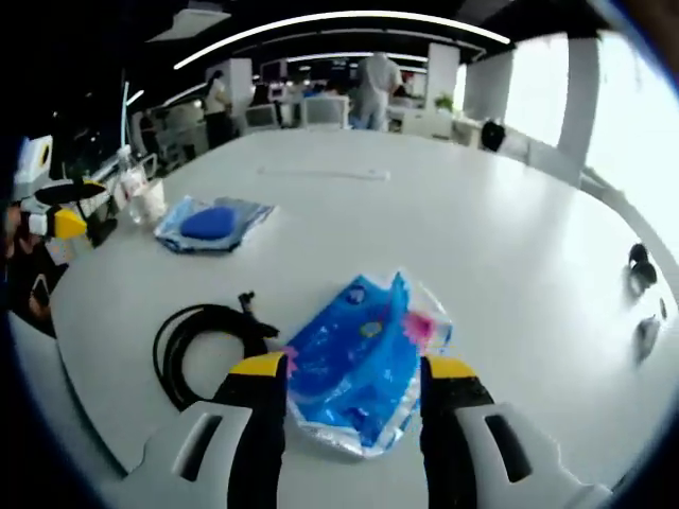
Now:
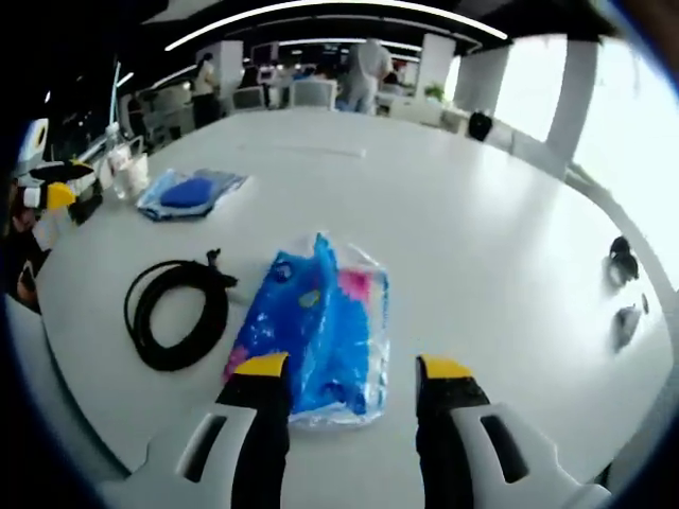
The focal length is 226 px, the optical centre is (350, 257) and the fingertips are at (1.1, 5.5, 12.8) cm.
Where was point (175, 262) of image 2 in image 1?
[205, 306]
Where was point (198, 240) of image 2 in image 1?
[226, 277]
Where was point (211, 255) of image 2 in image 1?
[244, 298]
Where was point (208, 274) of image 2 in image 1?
[244, 322]
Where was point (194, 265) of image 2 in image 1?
[227, 310]
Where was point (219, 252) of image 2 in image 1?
[252, 296]
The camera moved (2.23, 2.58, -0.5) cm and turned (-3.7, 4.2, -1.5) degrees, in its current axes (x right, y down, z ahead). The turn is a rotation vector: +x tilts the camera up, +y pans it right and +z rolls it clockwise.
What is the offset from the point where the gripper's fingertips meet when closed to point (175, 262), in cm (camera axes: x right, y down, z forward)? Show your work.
Match in image 1: (205, 306)
Lens distortion: too large to triangulate
Depth ≈ 17.5 cm
Right of the camera ≈ -17.4 cm
Down from the camera ≈ 0.4 cm
From the fingertips = (right, down, depth) − fingertips = (-17.4, 0.4, 17.5) − (1.1, 5.5, 12.8) = (-18.5, -5.1, 4.7) cm
Between the fingers? no
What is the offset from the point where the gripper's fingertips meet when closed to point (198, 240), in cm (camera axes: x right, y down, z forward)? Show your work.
Match in image 1: (226, 277)
Lens distortion: too large to triangulate
Depth ≈ 22.2 cm
Right of the camera ≈ -17.8 cm
Down from the camera ≈ -2.1 cm
From the fingertips = (right, down, depth) − fingertips = (-17.8, -2.1, 22.2) − (1.1, 5.5, 12.8) = (-18.9, -7.6, 9.4) cm
Between the fingers? no
